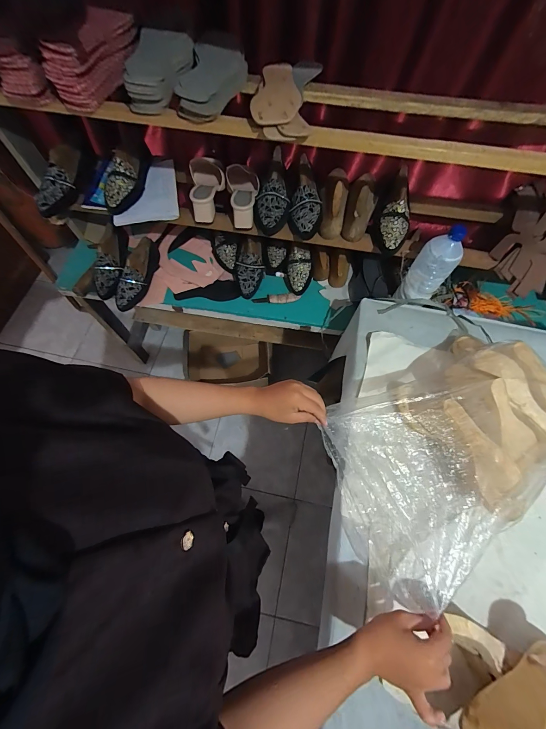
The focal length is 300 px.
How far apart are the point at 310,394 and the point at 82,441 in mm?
324

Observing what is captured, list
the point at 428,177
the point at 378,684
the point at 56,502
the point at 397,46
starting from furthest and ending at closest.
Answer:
the point at 428,177 → the point at 397,46 → the point at 378,684 → the point at 56,502

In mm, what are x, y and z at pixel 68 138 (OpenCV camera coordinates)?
(-500, -552, 722)

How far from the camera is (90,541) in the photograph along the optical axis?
0.654ft

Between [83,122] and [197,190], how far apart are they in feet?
0.944

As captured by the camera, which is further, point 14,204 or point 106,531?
point 14,204

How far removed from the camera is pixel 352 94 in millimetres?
603

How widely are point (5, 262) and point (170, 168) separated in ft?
3.080

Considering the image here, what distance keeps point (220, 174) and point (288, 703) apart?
3.264 ft

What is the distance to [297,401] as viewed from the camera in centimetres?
46.5

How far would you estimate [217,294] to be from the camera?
910 mm

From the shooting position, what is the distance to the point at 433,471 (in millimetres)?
464

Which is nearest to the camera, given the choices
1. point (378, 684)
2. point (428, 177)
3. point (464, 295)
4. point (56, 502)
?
point (56, 502)

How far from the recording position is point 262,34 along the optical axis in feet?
2.054

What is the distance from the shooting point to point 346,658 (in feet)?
1.206

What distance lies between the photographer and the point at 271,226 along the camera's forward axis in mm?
721

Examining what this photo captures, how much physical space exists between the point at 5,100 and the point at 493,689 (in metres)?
1.225

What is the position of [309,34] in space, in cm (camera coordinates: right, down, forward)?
(7.6, -68.7, 61.5)

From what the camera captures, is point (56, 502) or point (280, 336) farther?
point (280, 336)

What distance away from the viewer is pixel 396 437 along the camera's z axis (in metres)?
0.481

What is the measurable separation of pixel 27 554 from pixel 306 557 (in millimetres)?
1249

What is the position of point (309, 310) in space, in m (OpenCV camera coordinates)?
(0.113, -0.166, 0.909)

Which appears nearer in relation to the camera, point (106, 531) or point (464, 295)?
point (106, 531)
